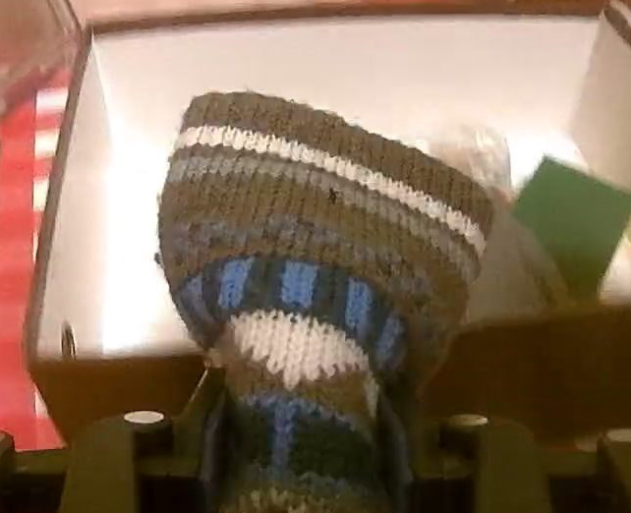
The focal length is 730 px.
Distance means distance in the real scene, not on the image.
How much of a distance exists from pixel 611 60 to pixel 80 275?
35.8 centimetres

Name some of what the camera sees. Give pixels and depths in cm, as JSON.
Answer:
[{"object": "striped knit sock", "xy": [320, 225], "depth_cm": 15.0}, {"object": "brown box", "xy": [575, 362], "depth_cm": 29.7}]

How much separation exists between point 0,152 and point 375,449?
1.540 ft

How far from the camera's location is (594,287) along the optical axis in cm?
39.3

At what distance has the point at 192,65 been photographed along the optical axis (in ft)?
1.453

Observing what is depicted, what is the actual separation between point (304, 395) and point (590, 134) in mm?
431

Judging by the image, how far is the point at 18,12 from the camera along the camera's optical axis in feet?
1.710

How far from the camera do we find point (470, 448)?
10.1cm

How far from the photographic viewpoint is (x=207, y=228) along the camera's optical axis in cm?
15.2

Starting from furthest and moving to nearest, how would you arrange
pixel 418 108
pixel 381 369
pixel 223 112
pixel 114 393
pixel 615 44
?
pixel 418 108, pixel 615 44, pixel 114 393, pixel 223 112, pixel 381 369

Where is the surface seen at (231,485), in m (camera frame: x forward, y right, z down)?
(0.112, -0.013, 0.037)

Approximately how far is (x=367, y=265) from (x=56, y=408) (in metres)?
0.180

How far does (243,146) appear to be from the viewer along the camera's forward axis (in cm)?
16.2

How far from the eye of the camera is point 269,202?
15.2cm

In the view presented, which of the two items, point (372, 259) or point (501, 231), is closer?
point (372, 259)

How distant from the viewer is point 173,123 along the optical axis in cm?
47.4

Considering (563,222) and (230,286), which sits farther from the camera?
(563,222)

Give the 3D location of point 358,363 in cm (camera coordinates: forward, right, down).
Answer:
(13.1, 0.8, 1.9)
